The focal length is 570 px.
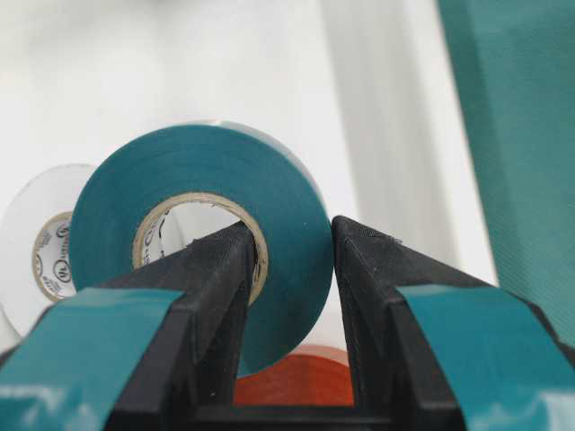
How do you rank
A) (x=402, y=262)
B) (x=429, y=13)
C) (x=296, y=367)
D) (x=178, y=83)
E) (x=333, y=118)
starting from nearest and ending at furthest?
(x=402, y=262) < (x=429, y=13) < (x=296, y=367) < (x=333, y=118) < (x=178, y=83)

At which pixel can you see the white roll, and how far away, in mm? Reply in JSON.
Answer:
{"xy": [40, 247], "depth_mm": 222}

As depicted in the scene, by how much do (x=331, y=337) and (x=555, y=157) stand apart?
100mm

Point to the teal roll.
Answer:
(202, 233)

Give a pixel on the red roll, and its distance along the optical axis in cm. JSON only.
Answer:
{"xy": [296, 378], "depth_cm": 19.1}

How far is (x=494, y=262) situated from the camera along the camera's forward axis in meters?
0.196

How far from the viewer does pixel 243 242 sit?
0.126 meters

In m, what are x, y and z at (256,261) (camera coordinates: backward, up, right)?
(-0.138, -0.012, -0.005)

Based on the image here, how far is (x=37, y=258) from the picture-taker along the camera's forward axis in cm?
22.2

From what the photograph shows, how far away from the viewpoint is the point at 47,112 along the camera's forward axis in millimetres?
253

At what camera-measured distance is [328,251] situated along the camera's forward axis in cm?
13.8

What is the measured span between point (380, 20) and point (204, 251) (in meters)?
0.135

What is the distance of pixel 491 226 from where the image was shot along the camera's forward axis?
197 millimetres

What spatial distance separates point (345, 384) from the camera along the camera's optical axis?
0.186m

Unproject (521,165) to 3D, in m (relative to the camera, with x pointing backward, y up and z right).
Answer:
(-0.196, 0.016, 0.084)

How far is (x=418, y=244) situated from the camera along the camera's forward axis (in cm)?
19.8

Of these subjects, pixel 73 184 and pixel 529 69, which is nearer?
pixel 529 69

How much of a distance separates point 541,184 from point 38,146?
0.674 feet

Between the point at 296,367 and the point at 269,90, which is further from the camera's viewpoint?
the point at 269,90

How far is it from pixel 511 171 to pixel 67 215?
0.537 ft
